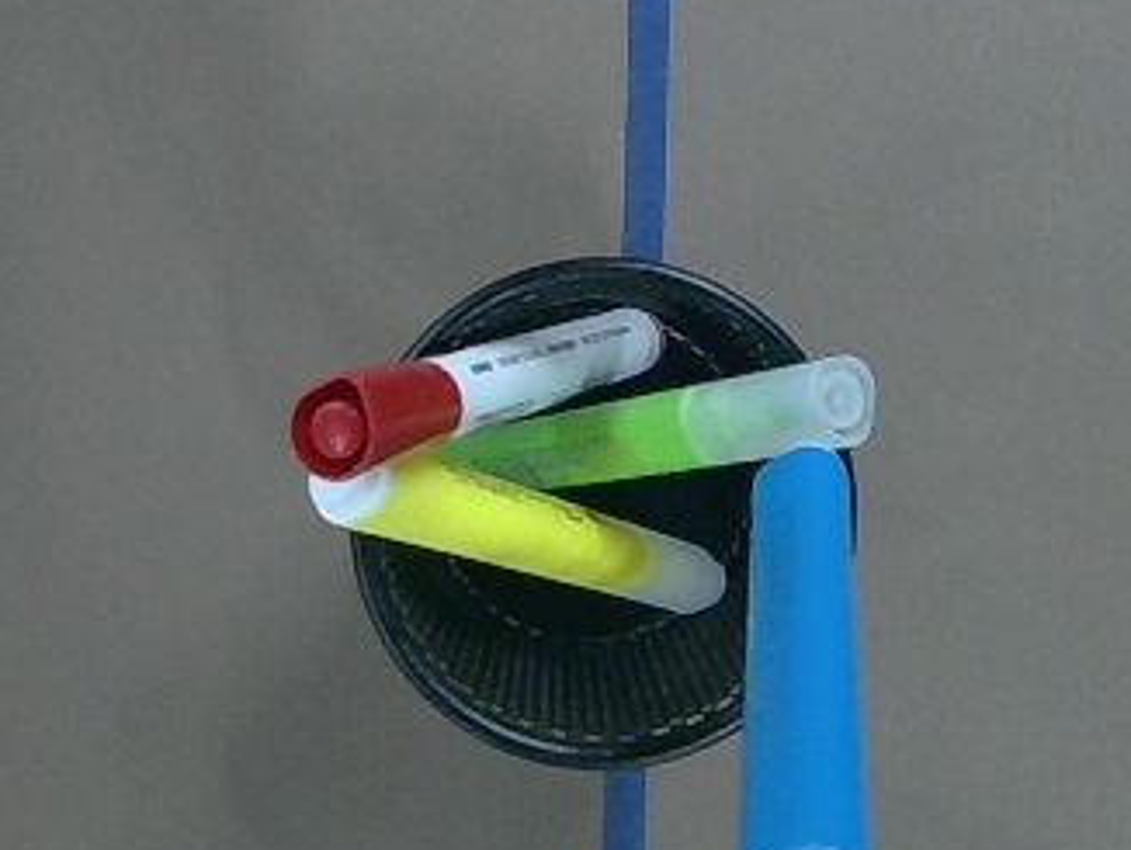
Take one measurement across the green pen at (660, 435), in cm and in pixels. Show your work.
True size ≈ 1.5 cm
Opposite edges: (652, 393), (669, 474)
Apparent size = √((669 - 652)² + (474 - 393)²) = 83 px
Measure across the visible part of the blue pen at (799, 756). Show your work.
True size ≈ 1.3 cm
Opposite edges: (744, 756), (862, 756)
Apparent size = 862 - 744 = 118 px
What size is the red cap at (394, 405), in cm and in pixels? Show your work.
True size ≈ 2.8 cm
Opposite edges: (292, 446), (453, 382)
Apparent size = √((453 - 292)² + (446 - 382)²) = 173 px
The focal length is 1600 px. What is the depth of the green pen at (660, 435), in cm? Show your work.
Depth = focal length × true size / apparent size = 1600 × 1.5 / 83 = 28.9 cm
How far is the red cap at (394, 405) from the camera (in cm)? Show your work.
Depth = focal length × true size / apparent size = 1600 × 2.8 / 173 = 25.9 cm
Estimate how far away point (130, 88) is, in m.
0.38
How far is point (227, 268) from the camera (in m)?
0.38
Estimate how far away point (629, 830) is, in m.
0.38
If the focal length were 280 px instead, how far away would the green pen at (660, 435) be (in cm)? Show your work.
Depth = focal length × true size / apparent size = 280 × 1.5 / 83 = 5.1 cm
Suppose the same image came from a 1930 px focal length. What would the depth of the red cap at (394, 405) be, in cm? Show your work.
Depth = focal length × true size / apparent size = 1930 × 2.8 / 173 = 31.2 cm
